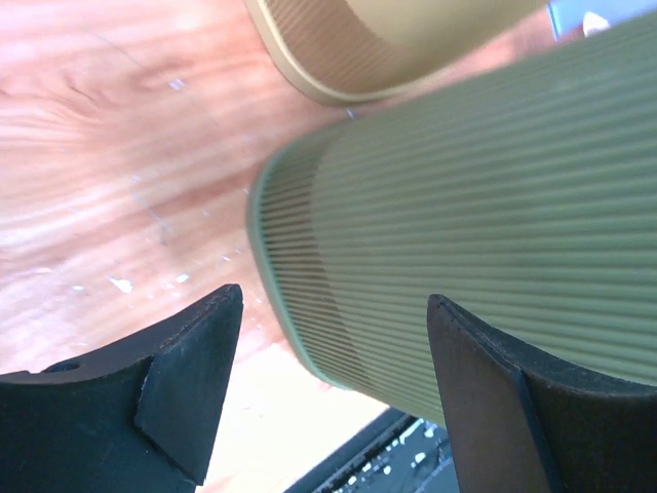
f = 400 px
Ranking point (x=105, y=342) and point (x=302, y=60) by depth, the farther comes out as point (x=302, y=60).
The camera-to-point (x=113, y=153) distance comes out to 29 centimeters.
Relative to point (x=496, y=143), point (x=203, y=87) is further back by 15 centimeters.
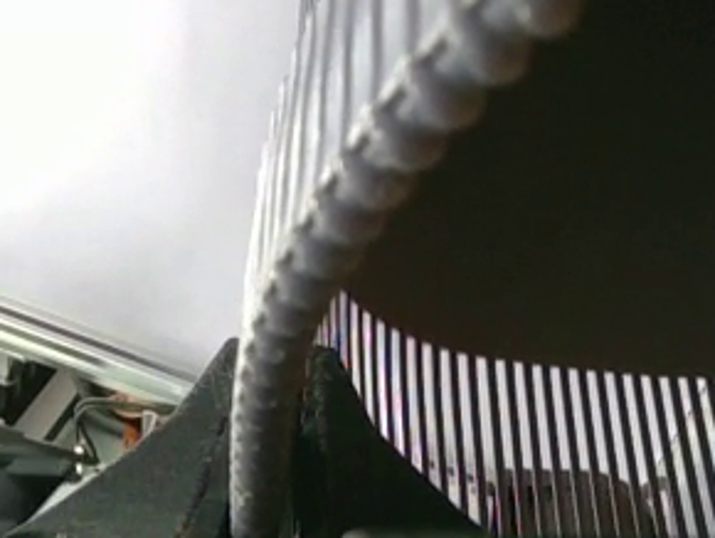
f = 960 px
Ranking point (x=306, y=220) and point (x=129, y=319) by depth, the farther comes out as point (x=129, y=319).
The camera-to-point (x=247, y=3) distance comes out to 60 centimeters.
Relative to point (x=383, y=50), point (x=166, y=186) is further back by 64 centimeters.
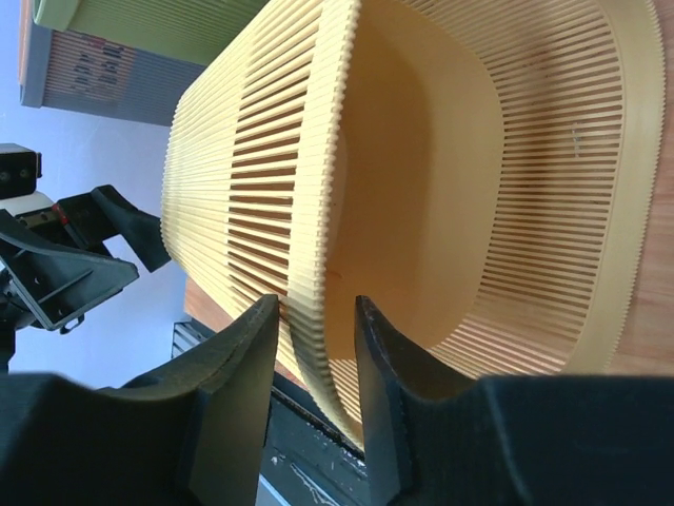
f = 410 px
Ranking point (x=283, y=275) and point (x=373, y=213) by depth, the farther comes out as point (x=373, y=213).
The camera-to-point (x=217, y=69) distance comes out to 24 centimeters.
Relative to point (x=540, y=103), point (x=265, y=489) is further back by 28 centimeters.
